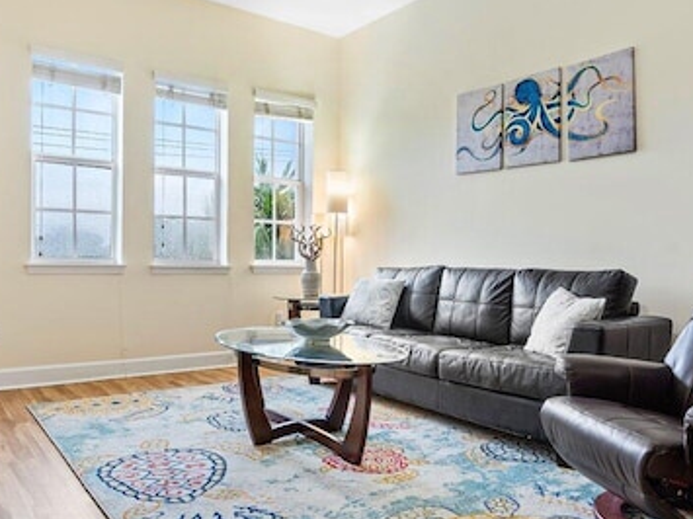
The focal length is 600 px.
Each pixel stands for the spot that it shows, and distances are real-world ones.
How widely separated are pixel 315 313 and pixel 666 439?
140 inches

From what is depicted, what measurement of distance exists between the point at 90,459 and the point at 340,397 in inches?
47.3

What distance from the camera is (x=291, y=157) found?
5.61 meters

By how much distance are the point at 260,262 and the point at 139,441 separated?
260 centimetres

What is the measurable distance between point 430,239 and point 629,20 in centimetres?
202

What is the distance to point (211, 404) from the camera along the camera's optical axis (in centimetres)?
362

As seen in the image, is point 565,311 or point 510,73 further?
point 510,73

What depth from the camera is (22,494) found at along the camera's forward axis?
2.25 m

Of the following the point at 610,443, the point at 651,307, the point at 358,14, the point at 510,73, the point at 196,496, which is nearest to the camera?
the point at 610,443

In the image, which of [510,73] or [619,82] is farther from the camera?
[510,73]

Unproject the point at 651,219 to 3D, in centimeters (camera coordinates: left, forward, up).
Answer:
(-170, 347, 23)

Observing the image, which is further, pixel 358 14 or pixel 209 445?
pixel 358 14

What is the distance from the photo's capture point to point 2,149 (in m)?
4.05

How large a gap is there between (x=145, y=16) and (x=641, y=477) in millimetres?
4562

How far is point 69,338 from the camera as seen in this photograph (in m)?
4.32

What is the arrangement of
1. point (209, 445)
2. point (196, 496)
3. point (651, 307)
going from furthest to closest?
point (651, 307) → point (209, 445) → point (196, 496)

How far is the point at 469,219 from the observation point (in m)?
4.52

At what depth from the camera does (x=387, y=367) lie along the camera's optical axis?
12.2 feet

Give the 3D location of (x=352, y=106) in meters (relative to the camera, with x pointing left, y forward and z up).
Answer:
(-0.04, 5.70, 1.46)

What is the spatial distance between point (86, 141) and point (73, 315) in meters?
1.32

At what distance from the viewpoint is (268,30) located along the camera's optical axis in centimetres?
536

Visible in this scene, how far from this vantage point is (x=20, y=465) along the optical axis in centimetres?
257

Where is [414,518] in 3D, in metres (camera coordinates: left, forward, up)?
(-0.23, 2.11, -0.90)
